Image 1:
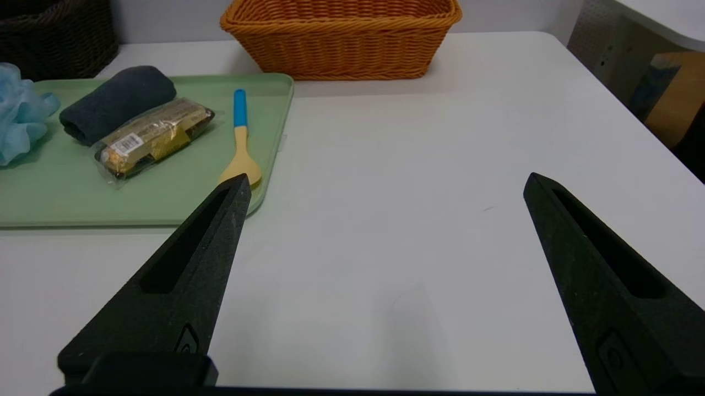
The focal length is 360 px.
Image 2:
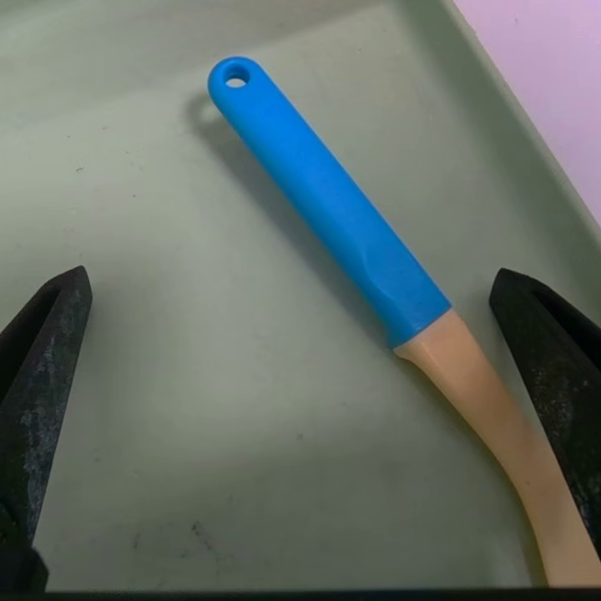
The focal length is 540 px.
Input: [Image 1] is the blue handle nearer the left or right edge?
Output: left
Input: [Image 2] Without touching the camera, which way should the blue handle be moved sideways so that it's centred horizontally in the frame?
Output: left
